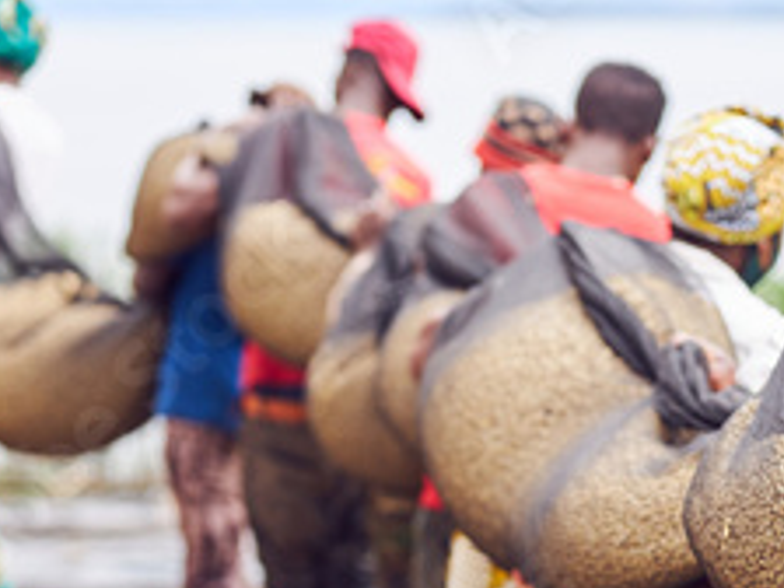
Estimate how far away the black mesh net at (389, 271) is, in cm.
382.4
